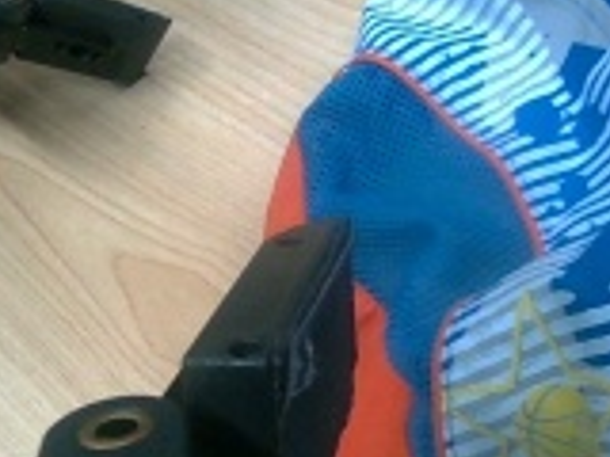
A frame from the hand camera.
The spot at column 394, row 287 — depth? (Unit: inches)
Answer: Roughly 7 in from the viewpoint.
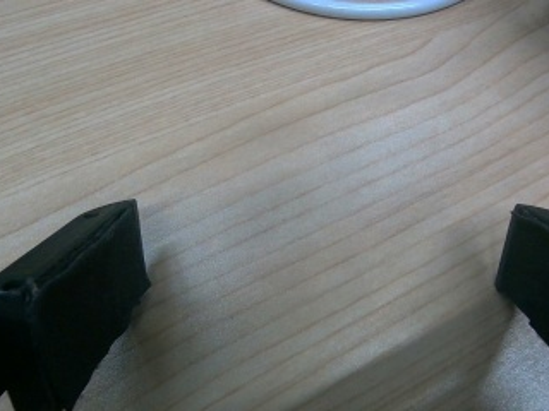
The spot at column 213, row 319 — depth? (Unit: inches)
Answer: Roughly 4 in from the viewpoint.
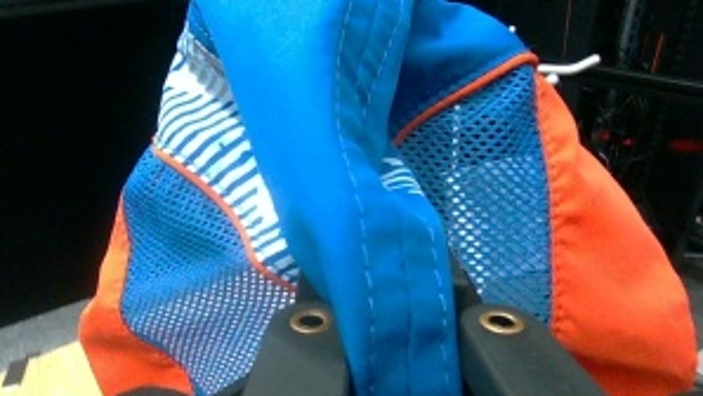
The spot at column 444, row 201 — depth? (Unit: inches)
Answer: Roughly 4 in from the viewpoint.
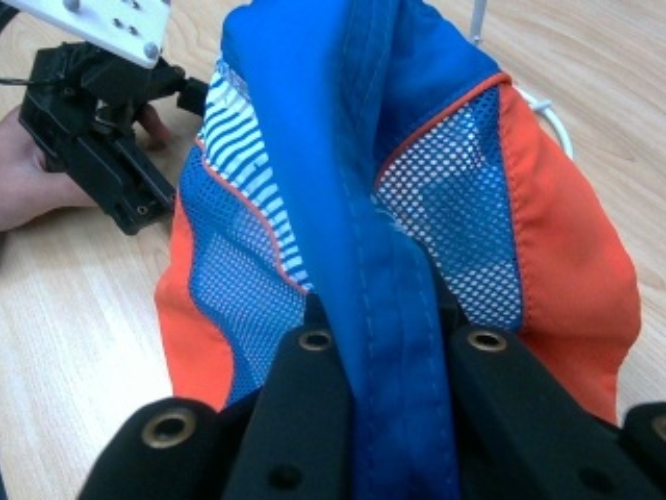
The spot at column 92, row 453 — depth? (Unit: inches)
Answer: Roughly 9 in from the viewpoint.
